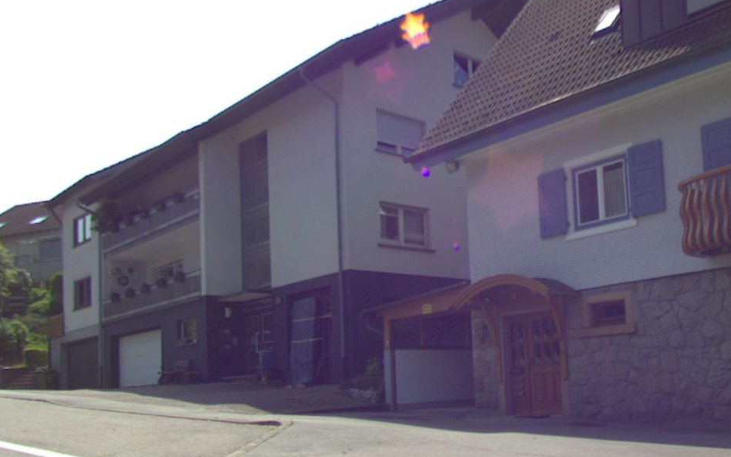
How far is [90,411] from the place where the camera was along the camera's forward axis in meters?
17.9

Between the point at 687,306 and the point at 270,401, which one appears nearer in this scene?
the point at 687,306

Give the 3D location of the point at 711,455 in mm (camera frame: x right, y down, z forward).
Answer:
(4119, 2622, 8589)

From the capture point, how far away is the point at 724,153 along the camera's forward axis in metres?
11.8

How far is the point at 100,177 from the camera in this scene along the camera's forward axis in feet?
113

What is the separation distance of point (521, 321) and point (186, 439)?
681cm

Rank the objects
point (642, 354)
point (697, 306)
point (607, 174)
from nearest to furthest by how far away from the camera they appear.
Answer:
1. point (697, 306)
2. point (642, 354)
3. point (607, 174)

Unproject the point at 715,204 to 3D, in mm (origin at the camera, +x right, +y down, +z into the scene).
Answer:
(5303, -384, 11280)

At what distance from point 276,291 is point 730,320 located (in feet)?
52.4

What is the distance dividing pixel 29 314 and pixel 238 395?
3195 cm

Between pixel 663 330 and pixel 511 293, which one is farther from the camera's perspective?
pixel 511 293

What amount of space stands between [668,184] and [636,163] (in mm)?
738

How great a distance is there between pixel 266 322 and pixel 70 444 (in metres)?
15.7

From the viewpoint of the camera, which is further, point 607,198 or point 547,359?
point 547,359

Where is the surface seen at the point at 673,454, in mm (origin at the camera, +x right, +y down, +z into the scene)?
(3805, 2691, 8965)

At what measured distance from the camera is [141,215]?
3056 centimetres

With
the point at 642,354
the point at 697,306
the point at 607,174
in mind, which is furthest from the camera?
the point at 607,174

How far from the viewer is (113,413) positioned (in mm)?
16914

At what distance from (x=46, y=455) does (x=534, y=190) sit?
950 cm

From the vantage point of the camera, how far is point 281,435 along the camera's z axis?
11.1 metres

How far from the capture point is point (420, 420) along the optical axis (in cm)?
1514

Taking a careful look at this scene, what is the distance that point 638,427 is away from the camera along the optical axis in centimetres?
1216

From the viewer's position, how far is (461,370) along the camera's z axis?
64.2 feet
